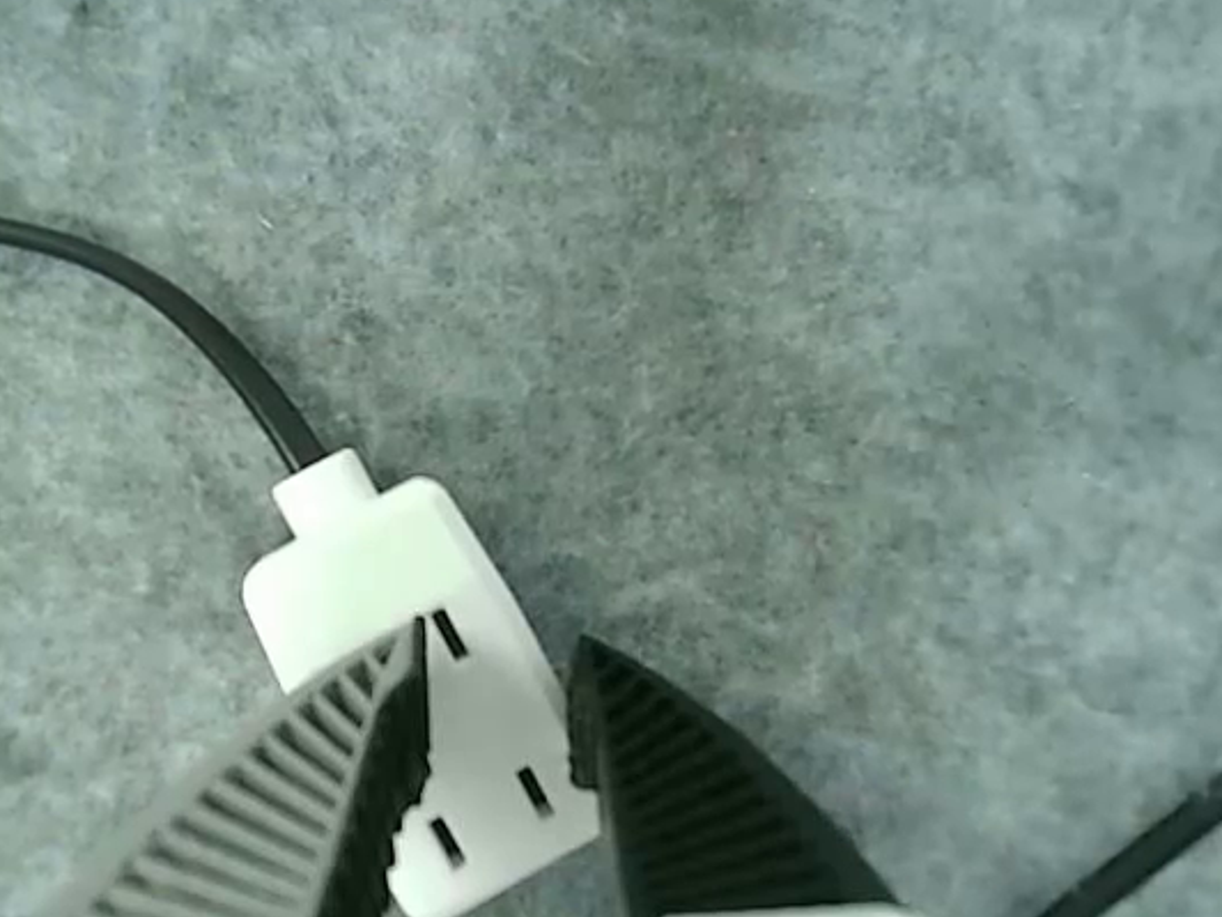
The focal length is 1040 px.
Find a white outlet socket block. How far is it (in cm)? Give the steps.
Location: (370, 559)
Edges: (305, 469), (523, 876)
Size in the image = sqrt((523 - 305)^2 + (876 - 469)^2) = 462 px
True size: about 5.7 cm
Distance from the camera = focal length * true size / size in the image = 1040 * 5.7 / 462 = 12.8 cm
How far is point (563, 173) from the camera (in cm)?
14.2
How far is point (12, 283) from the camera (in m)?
0.132
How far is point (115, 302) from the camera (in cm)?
13.4
